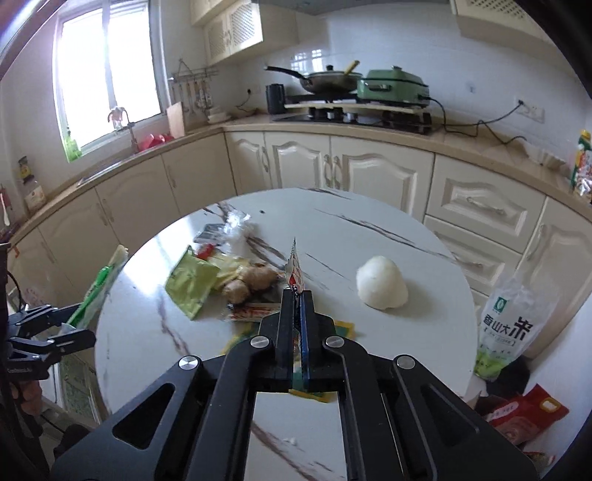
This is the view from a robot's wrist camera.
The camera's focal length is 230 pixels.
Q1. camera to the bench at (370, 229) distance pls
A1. 358 millimeters.

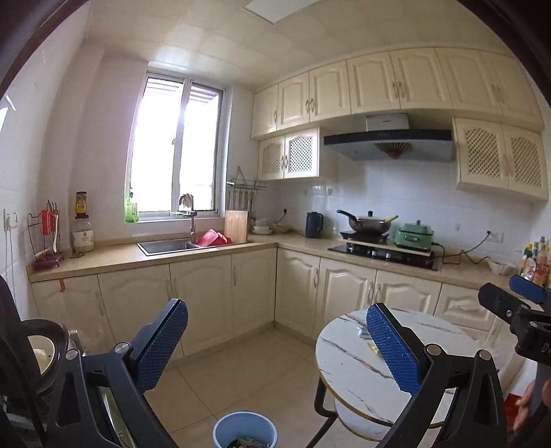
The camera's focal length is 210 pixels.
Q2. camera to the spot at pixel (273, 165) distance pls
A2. 2147 millimeters.

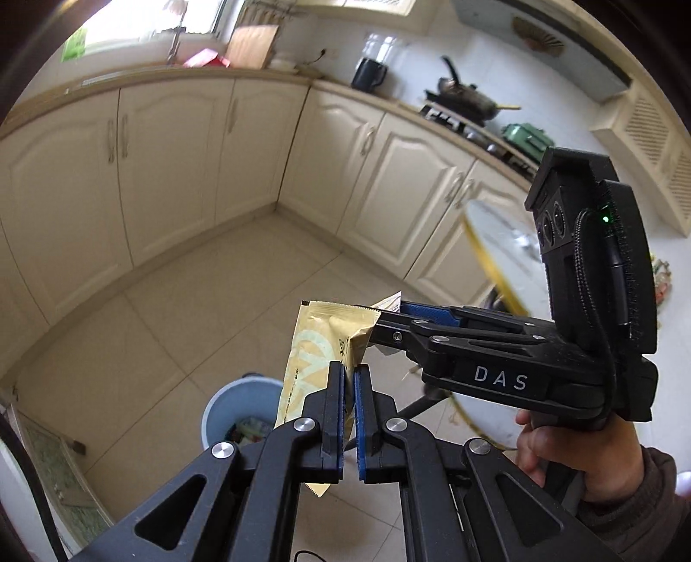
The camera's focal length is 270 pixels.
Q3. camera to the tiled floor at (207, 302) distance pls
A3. 927 millimeters.

